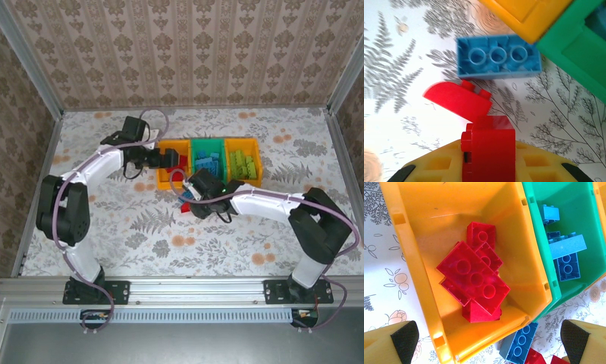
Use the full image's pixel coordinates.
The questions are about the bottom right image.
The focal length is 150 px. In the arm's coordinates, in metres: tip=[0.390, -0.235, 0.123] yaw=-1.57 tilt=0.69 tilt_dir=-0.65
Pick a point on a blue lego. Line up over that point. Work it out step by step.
Blue lego: at (519, 345)
Going straight down, the gripper lands at: (452, 306)
Offset right in the picture ~ 0.092 m
Offset up in the picture ~ -0.059 m
Picture right, in the arm's axes = (cos(yaw), sin(yaw)) = (cos(-1.57), sin(-1.57)) = (0.001, -1.000)
Picture up, in the arm's axes = (-sin(yaw), cos(yaw)) = (1.000, 0.001)
Move = offset right * picture right + offset up * picture up = 0.092 * (0.001, -1.000) + (-0.059) * (1.000, 0.001) = (-0.059, -0.092) m
New position = tip + move = (0.390, -0.235) + (-0.059, -0.092) = (0.331, -0.327) m
Length of the move = sqrt((-0.059)**2 + (-0.092)**2) = 0.109 m
Already lined up (within 0.02 m)? 0.109 >= 0.02, so no
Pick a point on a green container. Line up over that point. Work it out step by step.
Green container: at (538, 238)
Going straight down, the gripper lands at: (452, 306)
Offset right in the picture ~ 0.069 m
Offset up in the picture ~ 0.073 m
Picture right, in the arm's axes = (cos(yaw), sin(yaw)) = (cos(-1.57), sin(-1.57)) = (0.001, -1.000)
Picture up, in the arm's axes = (-sin(yaw), cos(yaw)) = (1.000, 0.001)
Move = offset right * picture right + offset up * picture up = 0.069 * (0.001, -1.000) + 0.073 * (1.000, 0.001) = (0.073, -0.069) m
New position = tip + move = (0.390, -0.235) + (0.073, -0.069) = (0.463, -0.304) m
Length of the move = sqrt(0.073**2 + (-0.069)**2) = 0.100 m
Already lined up (within 0.02 m)? 0.100 >= 0.02, so no
